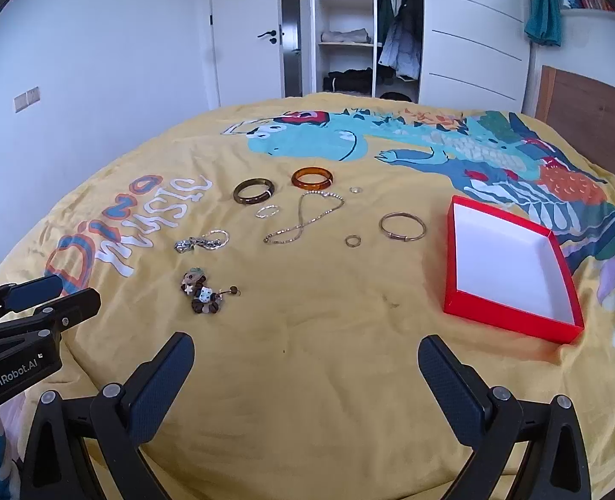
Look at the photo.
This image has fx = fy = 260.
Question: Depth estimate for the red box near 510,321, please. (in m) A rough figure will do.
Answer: 0.22

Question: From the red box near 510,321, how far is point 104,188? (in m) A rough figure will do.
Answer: 0.88

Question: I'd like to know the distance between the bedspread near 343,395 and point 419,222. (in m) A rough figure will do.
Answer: 0.29

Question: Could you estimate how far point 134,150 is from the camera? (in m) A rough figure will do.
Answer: 0.79

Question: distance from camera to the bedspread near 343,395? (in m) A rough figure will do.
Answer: 0.19

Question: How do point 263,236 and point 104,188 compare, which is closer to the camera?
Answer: point 263,236

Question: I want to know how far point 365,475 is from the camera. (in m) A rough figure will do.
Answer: 0.14

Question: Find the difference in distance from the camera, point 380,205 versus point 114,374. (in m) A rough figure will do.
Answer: 0.23

